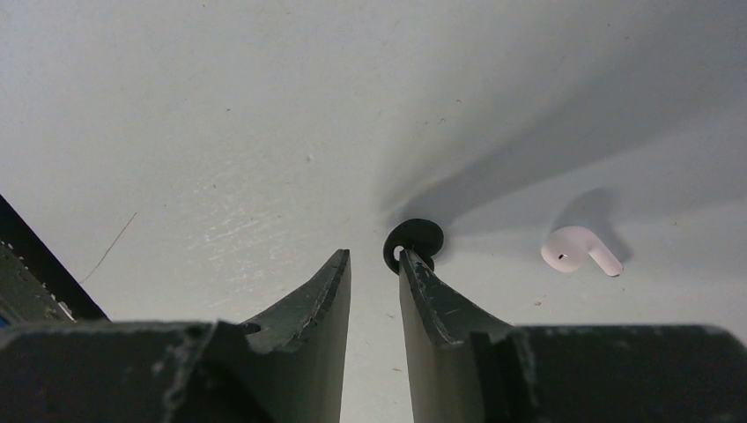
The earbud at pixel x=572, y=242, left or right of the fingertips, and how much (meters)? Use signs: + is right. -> 0.071
